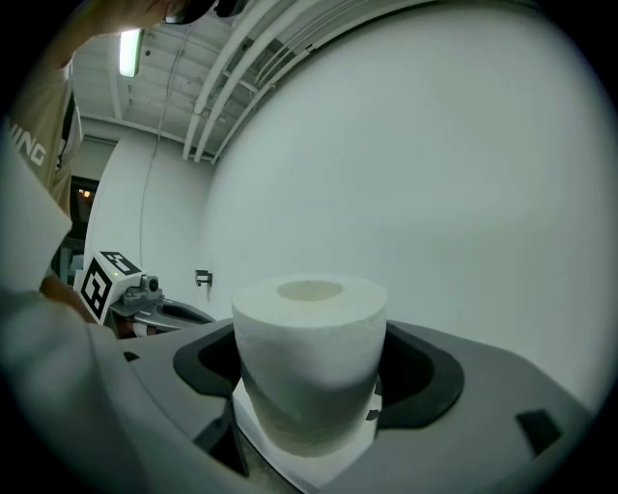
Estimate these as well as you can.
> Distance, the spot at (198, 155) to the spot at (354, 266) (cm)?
About 253.3 cm
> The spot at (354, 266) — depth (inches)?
About 10.8 in
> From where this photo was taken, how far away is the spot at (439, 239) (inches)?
About 7.3 in
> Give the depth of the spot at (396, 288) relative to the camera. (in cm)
About 21.9 cm
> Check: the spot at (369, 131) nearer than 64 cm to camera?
Yes
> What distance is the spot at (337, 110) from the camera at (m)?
About 0.381 m
